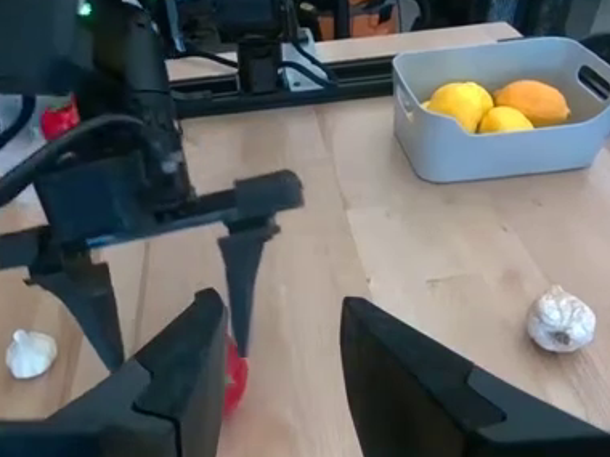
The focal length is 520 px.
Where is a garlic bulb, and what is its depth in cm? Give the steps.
Pixel: (561, 324)
Edge pixels: (544, 349), (578, 298)
Apparent size = sqrt((578 - 544)**2 + (349 - 298)**2) = 61 px
Actual size ~ 4.1 cm
Distance = focal length * actual size / apparent size = 520 * 4.1 / 61 = 35.0 cm
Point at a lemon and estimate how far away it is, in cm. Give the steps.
Pixel: (503, 119)
Edge pixels: (482, 119), (527, 119)
Apparent size = 527 - 482 = 45 px
Actual size ~ 4.2 cm
Distance = focal length * actual size / apparent size = 520 * 4.2 / 45 = 48.5 cm
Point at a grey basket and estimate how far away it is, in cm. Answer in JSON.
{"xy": [453, 156], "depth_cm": 48.9}
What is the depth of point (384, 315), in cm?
9.7
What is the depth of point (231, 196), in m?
0.292
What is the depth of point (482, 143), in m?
0.477
